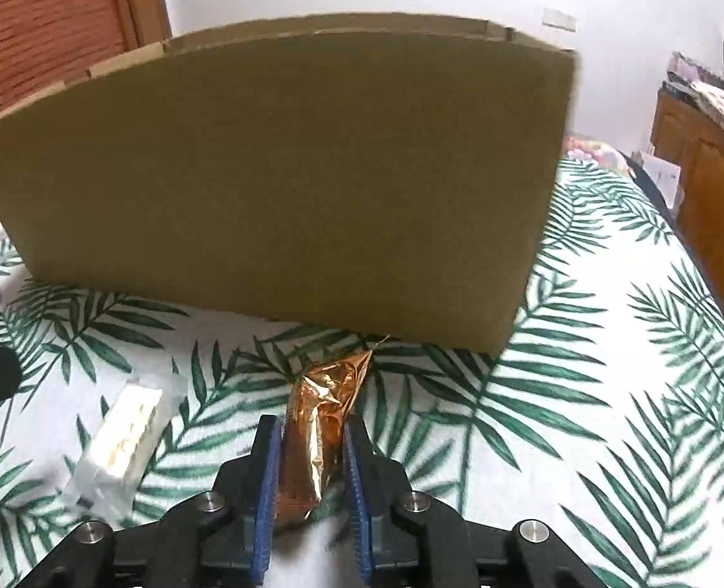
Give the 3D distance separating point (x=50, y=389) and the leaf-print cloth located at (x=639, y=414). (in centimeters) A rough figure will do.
28 cm.
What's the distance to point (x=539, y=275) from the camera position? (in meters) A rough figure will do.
0.20 m.
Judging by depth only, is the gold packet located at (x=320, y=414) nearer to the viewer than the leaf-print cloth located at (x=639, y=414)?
Yes.
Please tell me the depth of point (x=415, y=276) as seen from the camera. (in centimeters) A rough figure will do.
14 cm.
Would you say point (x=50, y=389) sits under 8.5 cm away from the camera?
No.
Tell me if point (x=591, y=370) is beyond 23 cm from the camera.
No.
